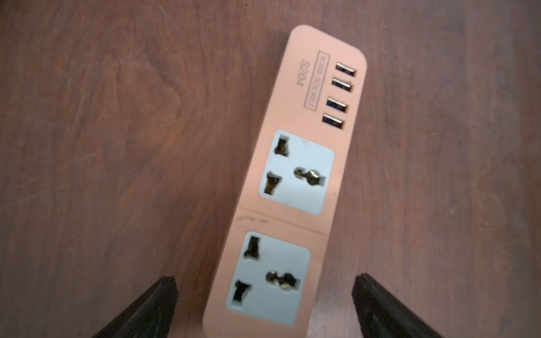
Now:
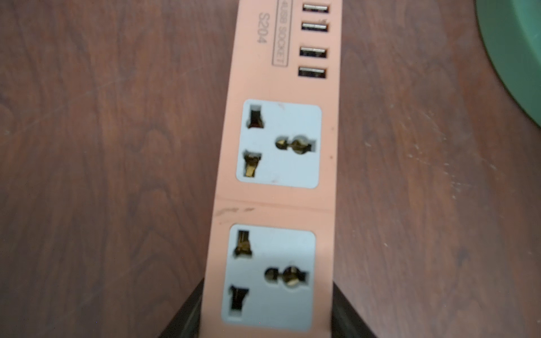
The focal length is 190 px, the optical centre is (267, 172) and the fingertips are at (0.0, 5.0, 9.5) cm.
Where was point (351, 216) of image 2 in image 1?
[430, 267]
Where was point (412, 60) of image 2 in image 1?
[494, 151]
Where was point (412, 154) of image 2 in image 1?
[482, 229]
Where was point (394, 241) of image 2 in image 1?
[458, 297]
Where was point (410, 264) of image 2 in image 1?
[467, 320]
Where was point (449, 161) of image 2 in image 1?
[507, 242]
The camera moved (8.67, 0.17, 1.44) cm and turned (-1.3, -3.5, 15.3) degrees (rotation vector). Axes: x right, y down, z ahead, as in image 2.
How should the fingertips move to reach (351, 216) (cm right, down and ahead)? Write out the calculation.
Same point in image 1: (430, 267)
Lens distortion: small
Without the rotation = (430, 267) rotated by (1.3, 3.5, -15.3) degrees = (470, 217)
Shift in x = 470 - 351 = 119 px
Pixels from centre = 470 - 267 = 203 px
Depth = (focal length * move right - pixels from centre * move ahead) / shift = (190 * 8.67 - 203 * 1.44) / 119 = (1647.3 - 292.32) / 119 = 1354.98 / 119 = 11.4 cm
Right of the camera ≈ 5.1 cm
Down from the camera ≈ 2.5 cm
Offset = (right, down, depth) - fingertips = (5.1, 2.5, 11.4) - (0.0, 5.0, 9.5) = (5.1, -2.5, 1.9) cm
Between the fingers? no
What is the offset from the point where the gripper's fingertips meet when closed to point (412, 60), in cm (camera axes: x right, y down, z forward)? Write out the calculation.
Same point in image 1: (494, 151)
Lens distortion: small
Without the rotation = (494, 151) rotated by (1.3, 3.5, -15.3) degrees = (510, 79)
Shift in x = 510 - 412 = 98 px
Pixels from centre = 510 - 267 = 243 px
Depth = (focal length * move right - pixels from centre * move ahead) / shift = (190 * 8.67 - 243 * 1.44) / 98 = (1647.3 - 349.92) / 98 = 1297.38 / 98 = 13.2 cm
Right of the camera ≈ 10.1 cm
Down from the camera ≈ -7.3 cm
Offset = (right, down, depth) - fingertips = (10.1, -7.3, 13.2) - (0.0, 5.0, 9.5) = (10.1, -12.3, 3.7) cm
Between the fingers? no
